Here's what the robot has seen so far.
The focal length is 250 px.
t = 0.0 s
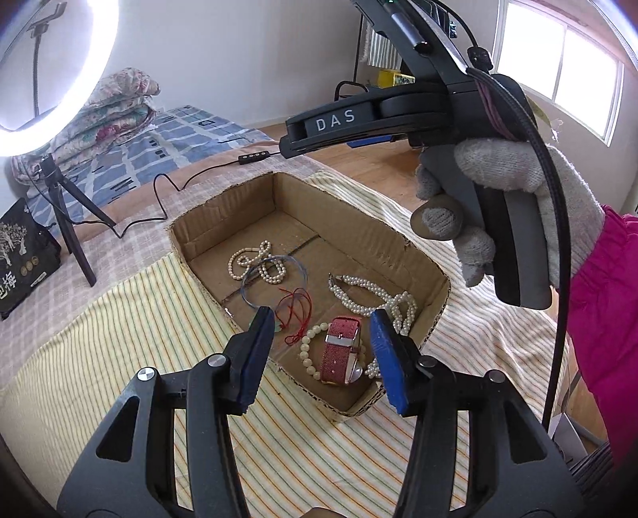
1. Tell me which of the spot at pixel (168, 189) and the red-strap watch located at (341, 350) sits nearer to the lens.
red-strap watch located at (341, 350)
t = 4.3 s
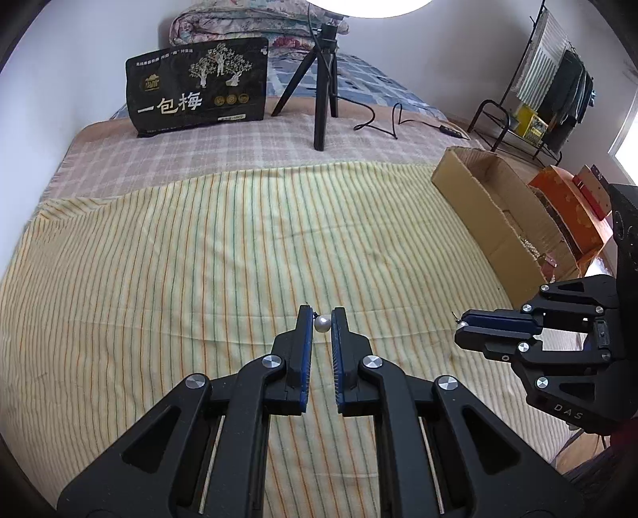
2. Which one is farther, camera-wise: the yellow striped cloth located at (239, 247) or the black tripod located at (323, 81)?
black tripod
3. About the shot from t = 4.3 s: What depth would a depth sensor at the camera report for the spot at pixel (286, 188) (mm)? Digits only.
268
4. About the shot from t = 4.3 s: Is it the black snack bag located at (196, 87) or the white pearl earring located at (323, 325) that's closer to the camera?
white pearl earring
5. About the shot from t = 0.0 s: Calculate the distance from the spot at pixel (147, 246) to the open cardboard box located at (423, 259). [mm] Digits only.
357
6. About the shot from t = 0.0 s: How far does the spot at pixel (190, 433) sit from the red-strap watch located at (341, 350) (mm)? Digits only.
123
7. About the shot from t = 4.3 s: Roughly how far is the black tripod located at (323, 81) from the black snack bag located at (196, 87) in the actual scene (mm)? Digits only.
194
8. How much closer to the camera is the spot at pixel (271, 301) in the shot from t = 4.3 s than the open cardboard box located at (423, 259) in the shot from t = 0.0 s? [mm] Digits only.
41
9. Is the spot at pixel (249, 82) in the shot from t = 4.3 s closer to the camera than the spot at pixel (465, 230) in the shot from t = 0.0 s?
No
